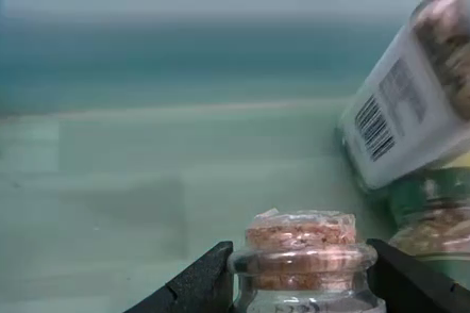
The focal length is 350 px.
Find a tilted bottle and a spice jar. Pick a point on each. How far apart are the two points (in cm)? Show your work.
Tilted bottle: pixel (454, 85), depth ≈ 10.1 cm
Spice jar: pixel (303, 293), depth ≈ 7.5 cm
Offset across the image ≈ 7.1 cm
Depth offset = 10.1 − 7.5 = 2.6 cm
Total distance = √(offset across the image² + depth offset²) = √(7.1² + 2.6²) = 7.6 cm
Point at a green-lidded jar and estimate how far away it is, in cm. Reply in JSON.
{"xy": [459, 234], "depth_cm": 13.0}
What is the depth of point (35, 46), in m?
0.168
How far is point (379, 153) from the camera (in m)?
0.145
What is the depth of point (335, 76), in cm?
18.9
